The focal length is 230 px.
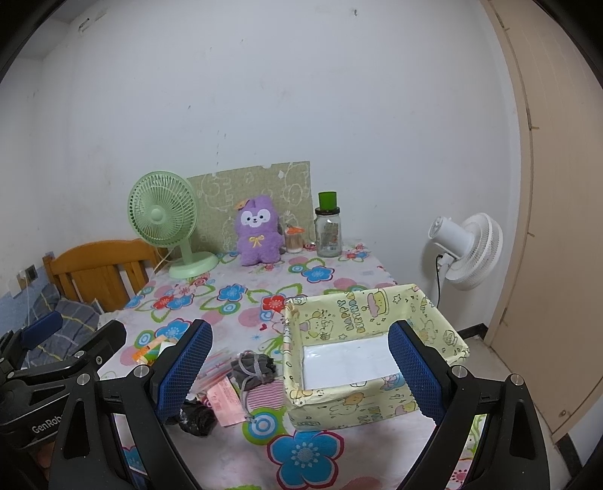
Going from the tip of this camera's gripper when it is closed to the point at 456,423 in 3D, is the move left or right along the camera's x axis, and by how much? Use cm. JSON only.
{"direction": "right", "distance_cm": 4.3}

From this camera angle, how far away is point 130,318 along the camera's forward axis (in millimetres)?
447

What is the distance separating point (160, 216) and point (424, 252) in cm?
93.8

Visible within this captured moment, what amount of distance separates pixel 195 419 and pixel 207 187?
696 mm

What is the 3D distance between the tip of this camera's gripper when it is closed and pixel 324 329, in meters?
0.213

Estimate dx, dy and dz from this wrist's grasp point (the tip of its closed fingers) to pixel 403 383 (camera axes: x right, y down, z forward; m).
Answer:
(0.096, 0.080, 0.050)

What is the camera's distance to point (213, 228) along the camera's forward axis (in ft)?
2.543

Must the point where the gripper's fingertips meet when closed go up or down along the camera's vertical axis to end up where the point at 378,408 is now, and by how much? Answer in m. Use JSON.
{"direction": "down", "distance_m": 0.123}

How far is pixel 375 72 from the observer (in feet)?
1.928

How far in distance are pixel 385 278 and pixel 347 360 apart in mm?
284

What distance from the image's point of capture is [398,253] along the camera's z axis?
0.848 m

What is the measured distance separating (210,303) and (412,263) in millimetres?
763

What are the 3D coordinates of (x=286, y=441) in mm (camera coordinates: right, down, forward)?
(-16, 212, 207)

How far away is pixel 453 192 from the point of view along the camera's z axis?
0.761m

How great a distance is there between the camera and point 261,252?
666mm

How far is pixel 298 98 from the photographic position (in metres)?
0.625

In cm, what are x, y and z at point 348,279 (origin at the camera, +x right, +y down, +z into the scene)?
(11.7, 5.0, 55.4)

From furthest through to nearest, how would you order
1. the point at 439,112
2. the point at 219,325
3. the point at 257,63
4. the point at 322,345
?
the point at 439,112 → the point at 257,63 → the point at 219,325 → the point at 322,345

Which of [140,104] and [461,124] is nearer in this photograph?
[140,104]

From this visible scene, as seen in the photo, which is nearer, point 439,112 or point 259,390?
point 259,390

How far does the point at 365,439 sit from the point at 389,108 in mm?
886

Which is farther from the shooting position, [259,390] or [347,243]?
[347,243]

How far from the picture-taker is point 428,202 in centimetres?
77.6

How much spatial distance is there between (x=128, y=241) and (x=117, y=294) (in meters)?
0.299

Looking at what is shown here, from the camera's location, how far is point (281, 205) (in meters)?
0.762

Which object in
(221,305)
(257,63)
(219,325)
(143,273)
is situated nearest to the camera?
(219,325)

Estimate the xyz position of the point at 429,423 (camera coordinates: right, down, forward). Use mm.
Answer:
(155, 198, 194)
